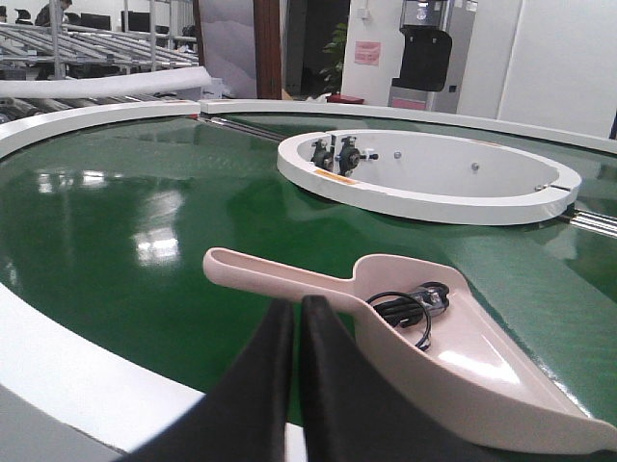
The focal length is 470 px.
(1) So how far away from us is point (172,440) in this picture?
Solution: approx. 63 millimetres
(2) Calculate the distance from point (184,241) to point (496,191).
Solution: approx. 840 millimetres
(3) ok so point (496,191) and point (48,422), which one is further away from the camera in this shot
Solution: point (496,191)
